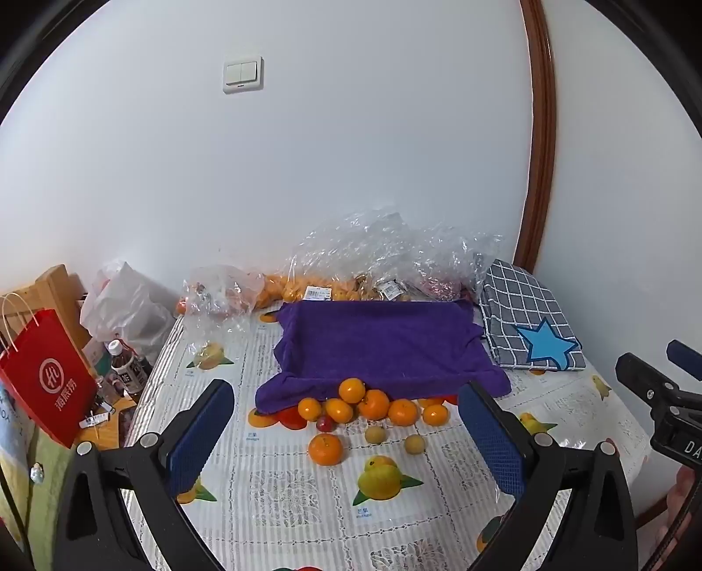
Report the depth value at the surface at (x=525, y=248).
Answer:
0.697 m from the camera.
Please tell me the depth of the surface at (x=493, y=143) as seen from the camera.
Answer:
It's about 0.553 m away.
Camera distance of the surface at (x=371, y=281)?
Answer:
The camera is 0.595 m from the surface at (x=371, y=281).
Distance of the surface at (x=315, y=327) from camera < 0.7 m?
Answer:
Yes
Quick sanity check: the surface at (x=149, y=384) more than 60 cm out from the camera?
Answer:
No
